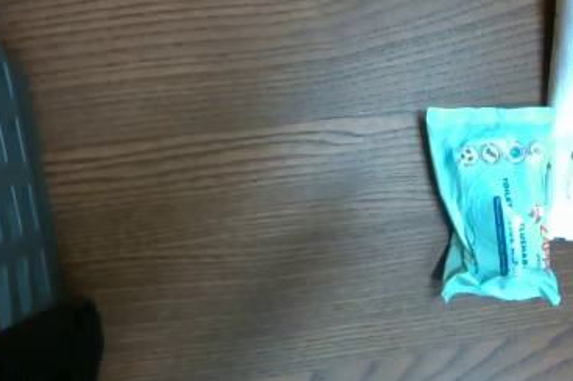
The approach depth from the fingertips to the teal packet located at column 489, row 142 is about 0.223m.
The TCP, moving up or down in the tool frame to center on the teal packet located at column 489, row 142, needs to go 0.070m down.
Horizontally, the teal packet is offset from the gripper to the right.
